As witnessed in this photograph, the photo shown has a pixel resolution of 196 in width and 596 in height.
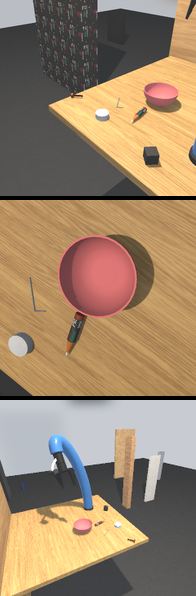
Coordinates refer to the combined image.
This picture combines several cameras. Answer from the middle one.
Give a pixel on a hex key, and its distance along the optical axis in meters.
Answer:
(32, 297), 0.488 meters

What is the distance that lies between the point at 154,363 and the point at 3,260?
0.359 metres

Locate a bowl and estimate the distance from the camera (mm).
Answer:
(97, 276), 429 mm

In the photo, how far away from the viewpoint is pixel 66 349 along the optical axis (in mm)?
480

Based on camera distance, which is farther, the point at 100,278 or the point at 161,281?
the point at 100,278

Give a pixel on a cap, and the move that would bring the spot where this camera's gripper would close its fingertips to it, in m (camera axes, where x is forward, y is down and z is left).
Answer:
(20, 344), offset (0.389, 0.057, 0.166)

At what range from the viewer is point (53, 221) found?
1.427 ft

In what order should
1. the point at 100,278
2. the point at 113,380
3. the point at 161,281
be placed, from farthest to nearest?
the point at 113,380 > the point at 100,278 > the point at 161,281

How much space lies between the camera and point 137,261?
0.404 meters

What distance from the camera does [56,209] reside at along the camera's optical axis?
427 mm

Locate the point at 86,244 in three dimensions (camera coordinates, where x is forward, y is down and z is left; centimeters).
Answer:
(39.4, -8.8, 1.9)

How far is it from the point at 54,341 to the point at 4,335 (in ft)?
0.420

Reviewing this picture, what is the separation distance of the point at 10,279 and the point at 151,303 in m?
0.289

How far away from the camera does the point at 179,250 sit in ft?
1.239

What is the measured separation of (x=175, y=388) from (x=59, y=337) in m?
0.244

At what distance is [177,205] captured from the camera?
0.363 m

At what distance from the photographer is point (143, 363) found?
446 mm

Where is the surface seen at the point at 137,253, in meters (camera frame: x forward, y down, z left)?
(0.400, -0.075, -0.066)

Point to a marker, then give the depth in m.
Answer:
(74,330), 0.457 m

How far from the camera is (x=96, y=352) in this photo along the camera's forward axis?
473mm
